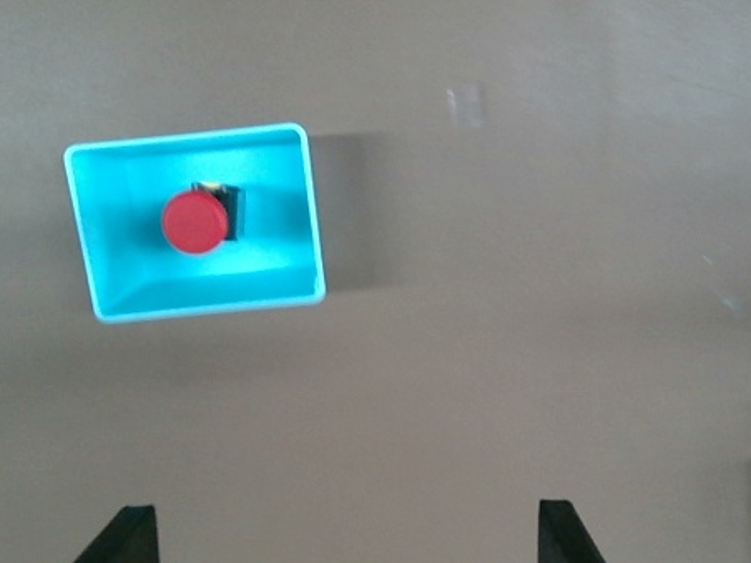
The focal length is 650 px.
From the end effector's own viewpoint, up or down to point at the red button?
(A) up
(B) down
(A) up
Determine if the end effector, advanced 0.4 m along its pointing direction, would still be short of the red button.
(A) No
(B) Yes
(A) No
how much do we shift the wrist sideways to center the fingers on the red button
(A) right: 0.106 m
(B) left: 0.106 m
(B) left: 0.106 m
